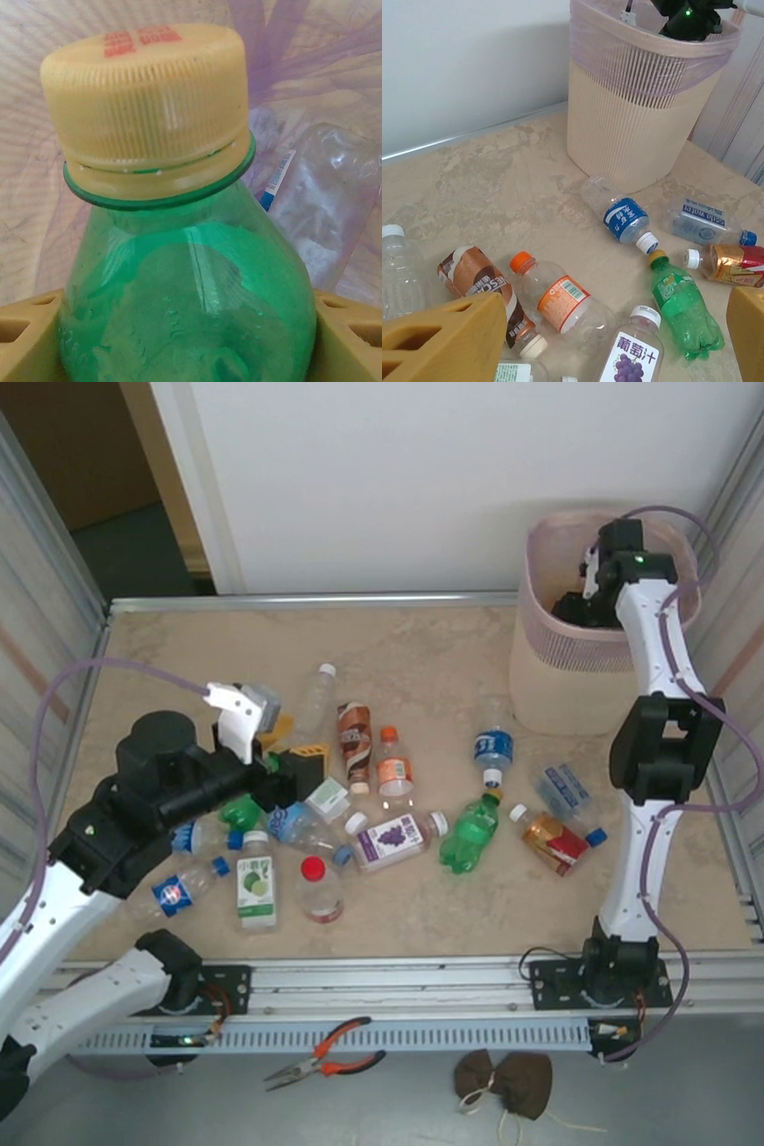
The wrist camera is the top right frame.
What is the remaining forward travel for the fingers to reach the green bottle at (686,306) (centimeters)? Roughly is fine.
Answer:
Looking down the gripper's axis, the fingertips are behind the green bottle at (686,306) by 23 cm.
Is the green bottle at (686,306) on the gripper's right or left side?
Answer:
To grasp the green bottle at (686,306), the jaws have to slide right.
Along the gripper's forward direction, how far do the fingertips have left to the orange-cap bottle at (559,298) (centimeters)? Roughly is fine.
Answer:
The fingertips would draw level with the orange-cap bottle at (559,298) after a forward move of 21 cm.
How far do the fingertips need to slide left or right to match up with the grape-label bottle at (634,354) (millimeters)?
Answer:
The TCP must translate sideways to align with the grape-label bottle at (634,354), by 25 mm right.
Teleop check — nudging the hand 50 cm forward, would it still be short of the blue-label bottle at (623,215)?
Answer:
Nope.
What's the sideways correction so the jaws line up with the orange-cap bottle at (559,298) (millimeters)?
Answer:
Relative to the jaws, the side-to-side position of the orange-cap bottle at (559,298) is 65 mm left.
